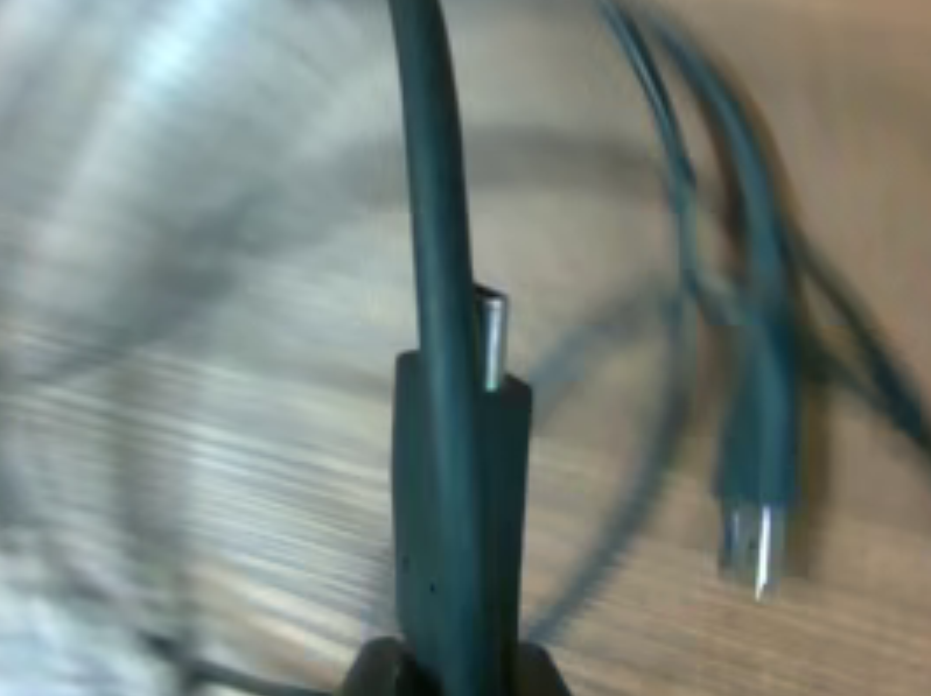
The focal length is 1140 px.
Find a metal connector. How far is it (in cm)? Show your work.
Position in the image: (757, 526)
Edges: (749, 592), (756, 504)
Size in the image = sqrt((756 - 749)^2 + (592 - 504)^2) = 88 px
Physical size: about 1.6 cm
Distance from the camera = focal length * physical size / size in the image = 1140 * 1.6 / 88 = 20.7 cm
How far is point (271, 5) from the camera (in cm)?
22.5
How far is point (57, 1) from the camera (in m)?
0.240
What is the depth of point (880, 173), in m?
0.193
